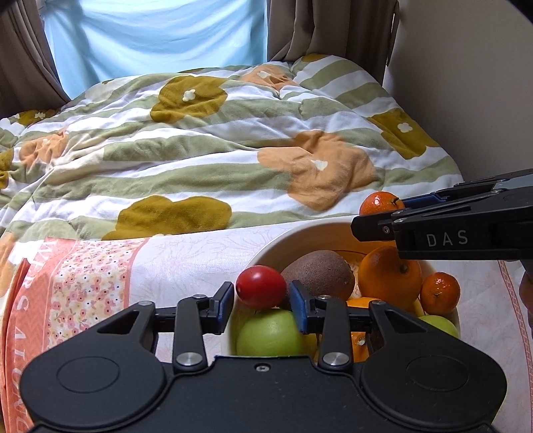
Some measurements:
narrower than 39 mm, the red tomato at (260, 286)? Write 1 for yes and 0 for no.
1
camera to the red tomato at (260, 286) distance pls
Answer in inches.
5.5 in.
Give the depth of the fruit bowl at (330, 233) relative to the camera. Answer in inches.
8.3 in.
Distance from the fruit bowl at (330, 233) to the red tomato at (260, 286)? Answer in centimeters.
9.7 cm.
